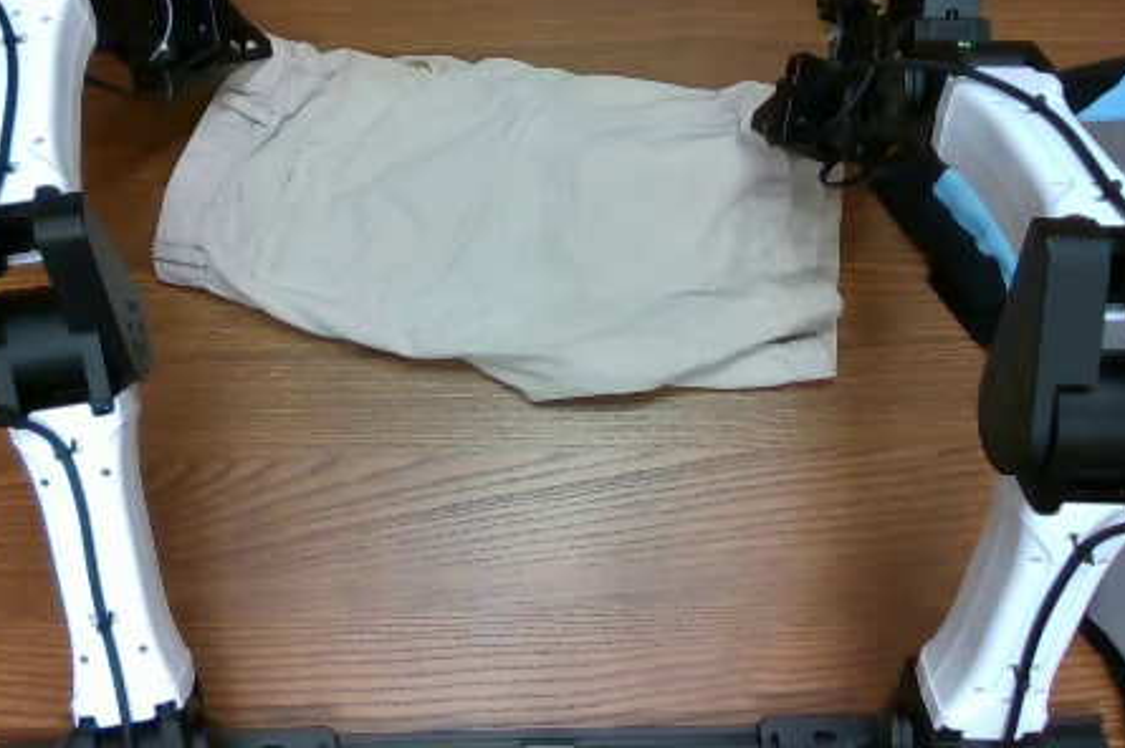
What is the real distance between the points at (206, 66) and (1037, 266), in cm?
61.3
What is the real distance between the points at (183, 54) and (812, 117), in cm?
47.4
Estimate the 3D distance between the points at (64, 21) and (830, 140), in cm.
53.7
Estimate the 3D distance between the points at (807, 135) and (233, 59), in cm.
44.2
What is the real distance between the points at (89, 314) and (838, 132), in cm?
53.6
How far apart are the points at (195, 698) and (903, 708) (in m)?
0.435
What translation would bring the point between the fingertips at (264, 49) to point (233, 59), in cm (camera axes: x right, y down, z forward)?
-1.1, 2.1, -6.2
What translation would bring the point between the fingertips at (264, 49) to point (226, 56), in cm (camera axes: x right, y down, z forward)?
-1.4, 2.1, -7.4
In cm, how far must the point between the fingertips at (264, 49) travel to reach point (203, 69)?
8.5
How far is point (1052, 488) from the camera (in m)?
0.545
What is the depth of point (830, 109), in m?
0.844
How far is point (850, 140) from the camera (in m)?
0.843
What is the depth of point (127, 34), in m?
0.825
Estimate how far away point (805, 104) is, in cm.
85.6
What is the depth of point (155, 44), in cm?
84.5
